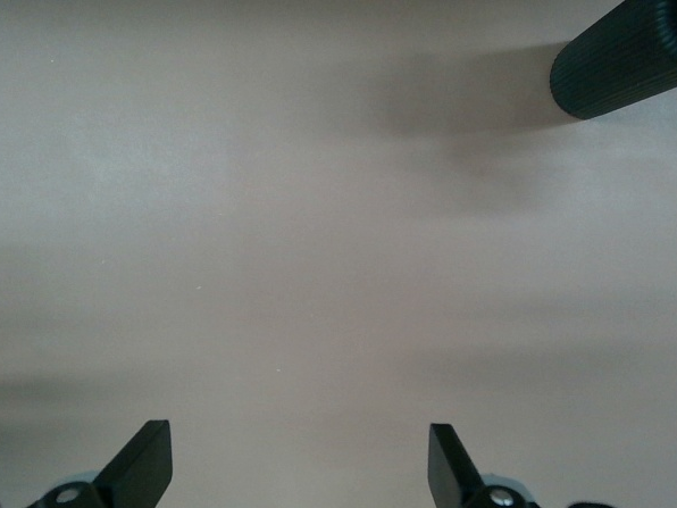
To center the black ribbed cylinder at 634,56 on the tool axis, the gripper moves 28 cm right and 22 cm up.
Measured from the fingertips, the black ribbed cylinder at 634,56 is 43 cm away.
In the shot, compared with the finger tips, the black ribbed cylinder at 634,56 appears higher.
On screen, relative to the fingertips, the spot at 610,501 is lower.
